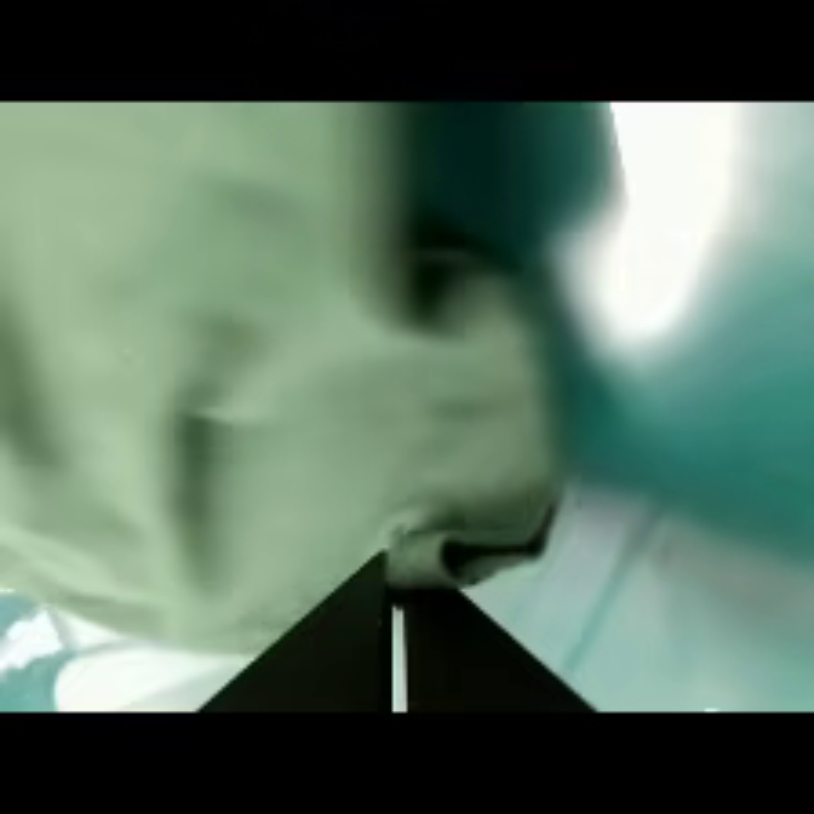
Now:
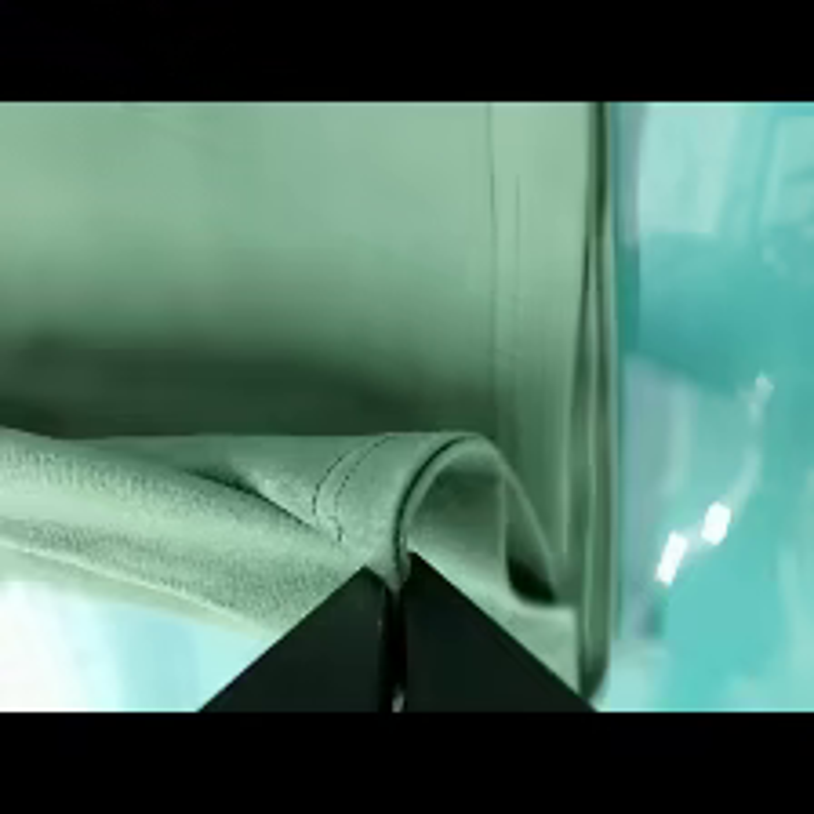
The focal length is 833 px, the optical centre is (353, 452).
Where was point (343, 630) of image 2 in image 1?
on the gripper
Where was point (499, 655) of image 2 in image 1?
on the gripper
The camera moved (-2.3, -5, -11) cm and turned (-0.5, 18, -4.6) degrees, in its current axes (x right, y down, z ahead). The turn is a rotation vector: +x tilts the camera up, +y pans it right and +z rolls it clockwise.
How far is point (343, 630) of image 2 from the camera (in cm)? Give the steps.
Same point in image 1: it moves with the camera, so can't triangulate
Estimated depth: about 12.6 cm
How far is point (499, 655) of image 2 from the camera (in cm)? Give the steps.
Same point in image 1: it moves with the camera, so can't triangulate
Estimated depth: about 11.7 cm
